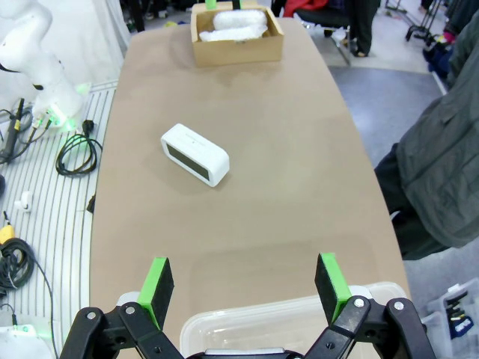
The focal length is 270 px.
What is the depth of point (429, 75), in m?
2.167
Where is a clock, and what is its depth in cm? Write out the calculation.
Pixel: (195, 155)
Endpoints: (165, 133), (225, 174)
Size in the image = √((225 - 165)² + (174 - 133)²) = 73 px
True size ≈ 14.0 cm
Depth = focal length · true size / size in the image = 270 · 14.0 / 73 = 51.8 cm
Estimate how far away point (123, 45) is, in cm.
192.7
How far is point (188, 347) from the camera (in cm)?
30.6
